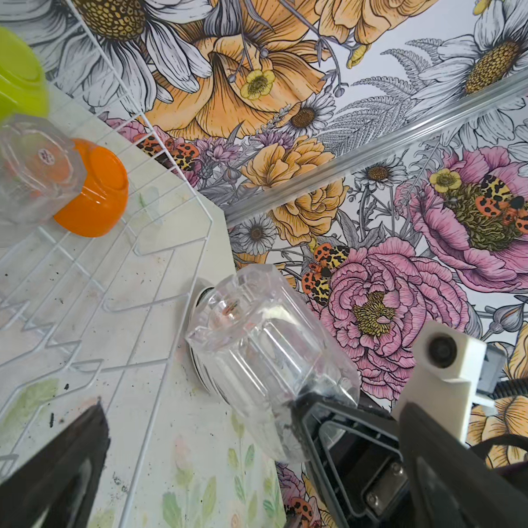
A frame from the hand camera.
The lime-green bowl at (2, 89) doesn't move. Which way, right or left, does the orange bowl at (90, 215) need to travel in the image to reach it? Answer: Left.
Does the gripper undershoot the orange bowl at (90, 215) with its fingertips when it advances 10 centimetres in its pointing direction? (yes/no) Answer: Yes.
With the lime-green bowl at (2, 89) as the fixed target, is the orange bowl at (90, 215) moved down or up in the image? Answer: Up.
